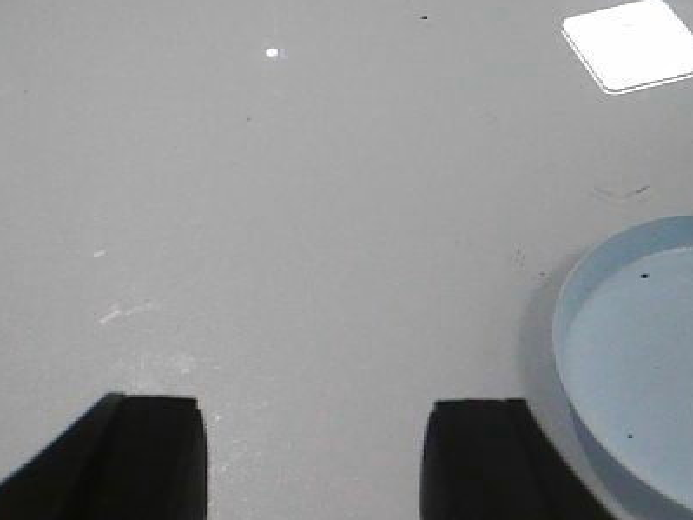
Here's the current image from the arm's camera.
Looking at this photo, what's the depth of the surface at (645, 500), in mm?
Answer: 407
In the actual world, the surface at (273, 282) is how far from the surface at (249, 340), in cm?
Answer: 4.2
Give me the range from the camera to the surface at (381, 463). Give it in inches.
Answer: 16.7
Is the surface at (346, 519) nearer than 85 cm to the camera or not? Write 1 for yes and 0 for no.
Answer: 1
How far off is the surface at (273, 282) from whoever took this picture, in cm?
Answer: 49.9
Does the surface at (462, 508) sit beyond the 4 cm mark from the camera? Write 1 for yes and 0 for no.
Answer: 1
